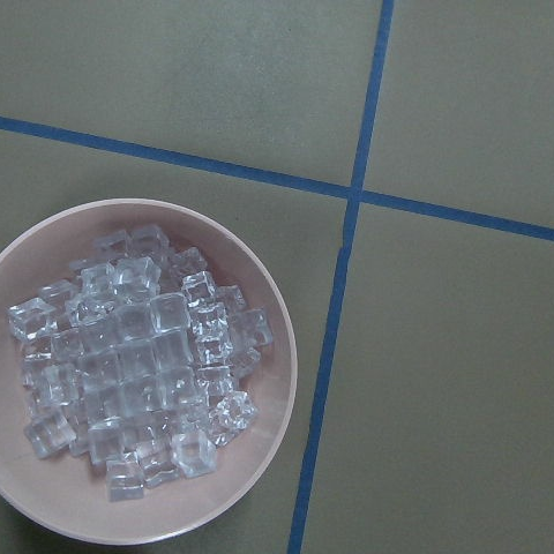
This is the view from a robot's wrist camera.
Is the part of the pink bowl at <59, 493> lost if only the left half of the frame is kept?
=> No
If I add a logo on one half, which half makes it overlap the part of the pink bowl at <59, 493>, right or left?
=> Left
